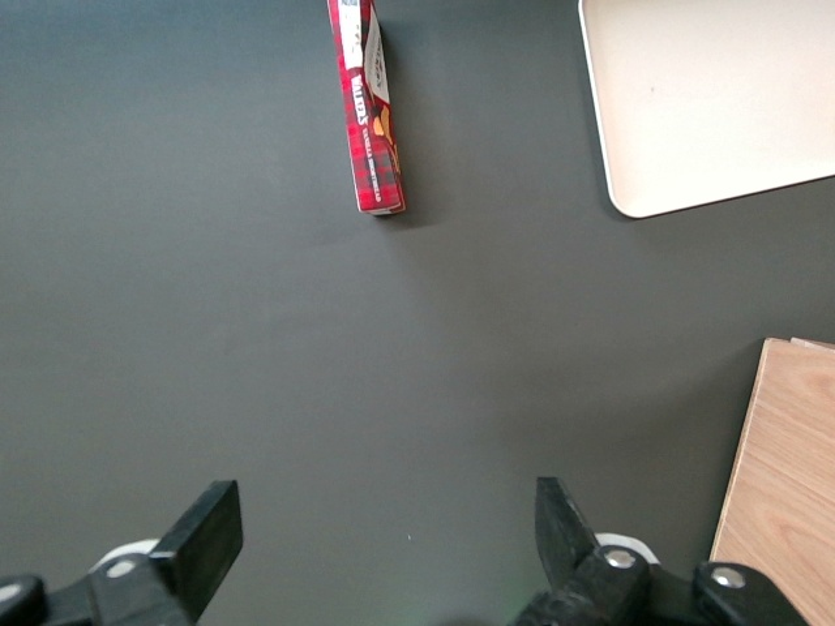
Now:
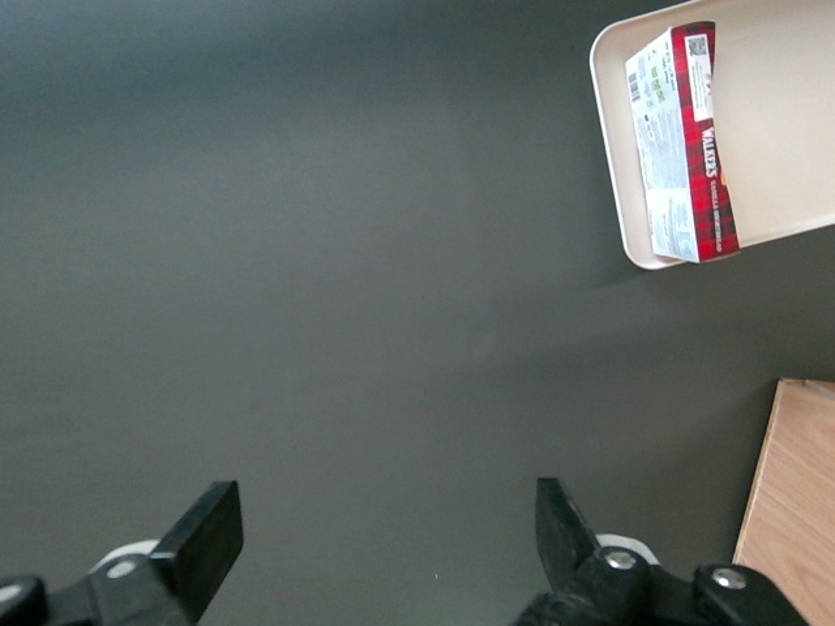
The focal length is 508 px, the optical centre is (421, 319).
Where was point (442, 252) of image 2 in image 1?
[427, 192]
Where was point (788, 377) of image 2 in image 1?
[774, 336]
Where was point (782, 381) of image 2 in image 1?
[768, 340]
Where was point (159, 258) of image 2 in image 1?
[142, 187]
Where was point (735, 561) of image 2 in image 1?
[718, 533]
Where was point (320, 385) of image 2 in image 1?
[296, 324]
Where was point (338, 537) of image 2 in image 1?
[307, 489]
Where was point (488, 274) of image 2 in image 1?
[472, 216]
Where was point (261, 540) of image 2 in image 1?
hidden
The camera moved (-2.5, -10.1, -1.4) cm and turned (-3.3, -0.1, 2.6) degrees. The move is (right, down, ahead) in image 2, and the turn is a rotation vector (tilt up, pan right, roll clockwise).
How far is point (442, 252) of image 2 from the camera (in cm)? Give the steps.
In image 1: (427, 192)
Lens distortion: small
With the camera's turn undone = (427, 192) rotated by (3.3, 0.1, -2.6) degrees = (421, 160)
Parallax in y = 160 − 252 = -92 px
Pixels from centre = 160 − 319 = -159 px
Depth = (focal length × move down − pixels from centre × move ahead) / parallax = (508 × (-10.1) − (-159) × (-1.4)) / (-92) = (-5130.8 − 222.6) / (-92) = -5353.4 / (-92) = 58.2 cm
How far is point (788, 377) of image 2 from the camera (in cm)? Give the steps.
In image 1: (774, 336)
Lens distortion: small
With the camera's turn undone = (774, 336) rotated by (3.3, 0.1, -2.6) degrees = (775, 291)
Parallax in y = 291 − 377 = -86 px
Pixels from centre = 291 − 319 = -28 px
Depth = (focal length × move down − pixels from centre × move ahead) / parallax = (508 × (-10.1) − (-28) × (-1.4)) / (-86) = (-5130.8 − 39.2) / (-86) = -5170 / (-86) = 60.1 cm
